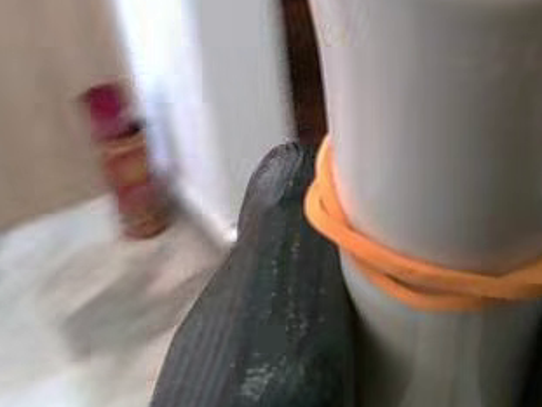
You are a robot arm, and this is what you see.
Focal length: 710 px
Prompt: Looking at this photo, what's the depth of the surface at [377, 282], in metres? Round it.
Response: 0.06 metres, roughly.

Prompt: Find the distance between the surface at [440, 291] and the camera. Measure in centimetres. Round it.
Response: 6 centimetres, roughly.

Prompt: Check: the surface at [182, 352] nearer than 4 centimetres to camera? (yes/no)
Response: no

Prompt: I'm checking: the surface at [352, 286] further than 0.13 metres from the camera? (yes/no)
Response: no

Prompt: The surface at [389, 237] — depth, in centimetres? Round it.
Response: Roughly 6 centimetres from the viewpoint.

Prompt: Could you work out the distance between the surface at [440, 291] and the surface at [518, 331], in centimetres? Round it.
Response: roughly 1 centimetre

